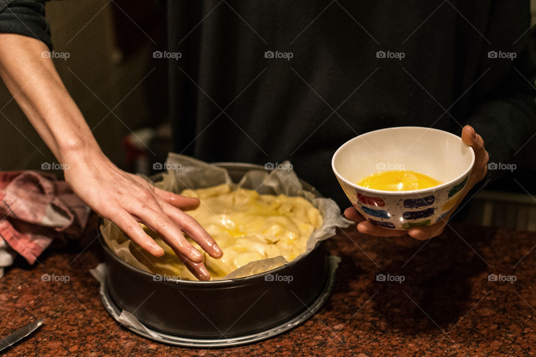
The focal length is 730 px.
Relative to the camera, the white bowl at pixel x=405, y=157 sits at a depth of 78 cm.
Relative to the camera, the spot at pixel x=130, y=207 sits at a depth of 79 cm.
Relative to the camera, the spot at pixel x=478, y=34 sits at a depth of 88 cm.
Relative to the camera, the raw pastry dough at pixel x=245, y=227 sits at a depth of 89 cm.
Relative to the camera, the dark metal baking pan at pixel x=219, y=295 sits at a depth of 75 cm.
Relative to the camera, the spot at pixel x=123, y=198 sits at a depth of 80 cm.
